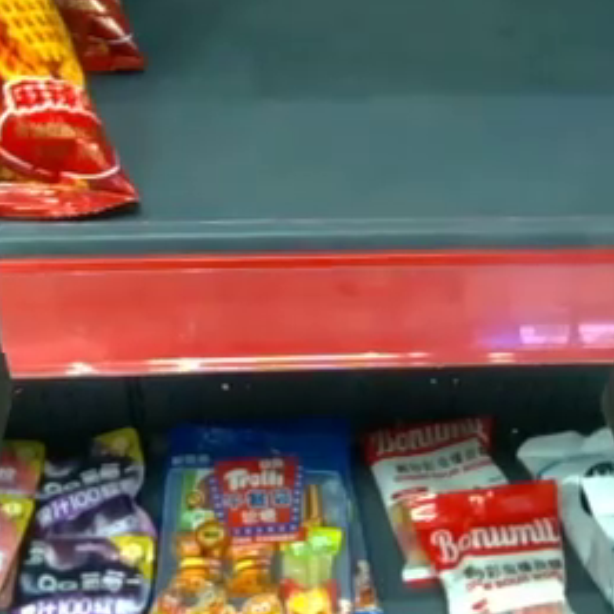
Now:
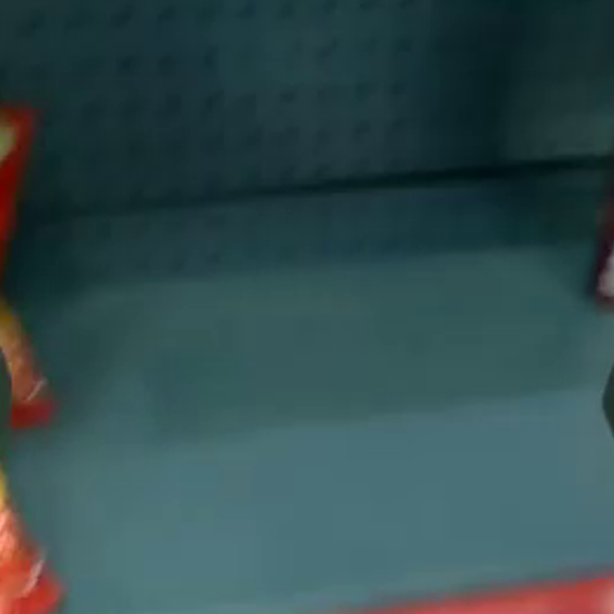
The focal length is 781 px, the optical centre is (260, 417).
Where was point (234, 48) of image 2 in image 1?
out of view
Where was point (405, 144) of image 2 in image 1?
out of view
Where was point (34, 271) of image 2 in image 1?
out of view
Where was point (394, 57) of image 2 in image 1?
out of view
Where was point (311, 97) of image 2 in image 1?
out of view
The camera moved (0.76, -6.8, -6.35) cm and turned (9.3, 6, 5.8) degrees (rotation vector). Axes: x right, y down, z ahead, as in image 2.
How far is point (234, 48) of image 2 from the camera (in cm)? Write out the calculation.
Same point in image 1: out of view, so can't triangulate
Depth by eye ≈ 44.7 cm
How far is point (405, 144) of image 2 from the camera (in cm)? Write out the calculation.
Same point in image 1: out of view, so can't triangulate
Depth by eye ≈ 50.2 cm
